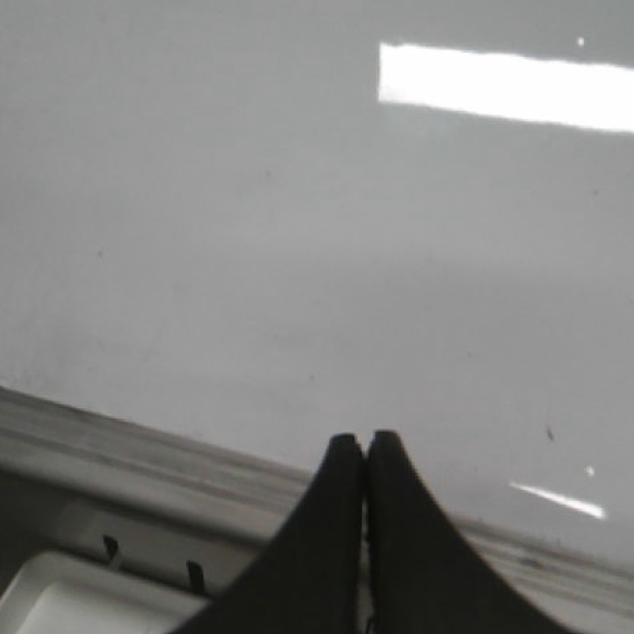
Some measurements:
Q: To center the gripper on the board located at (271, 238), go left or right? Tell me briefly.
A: Easy: left.
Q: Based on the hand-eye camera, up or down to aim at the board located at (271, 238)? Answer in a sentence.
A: Camera frame says up.
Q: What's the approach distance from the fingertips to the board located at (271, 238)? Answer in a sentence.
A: That'd be 3.4 in.
